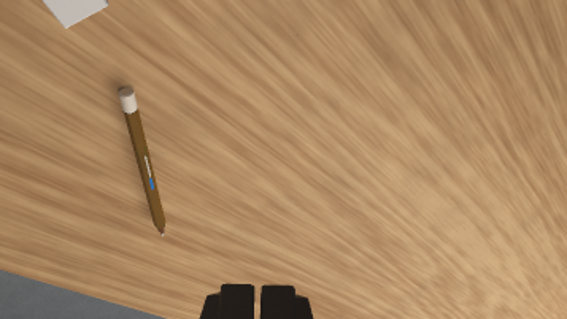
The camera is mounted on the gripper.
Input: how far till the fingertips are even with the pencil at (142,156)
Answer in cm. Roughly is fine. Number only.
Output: 24
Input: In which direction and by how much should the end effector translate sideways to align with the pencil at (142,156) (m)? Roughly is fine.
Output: left: 0.09
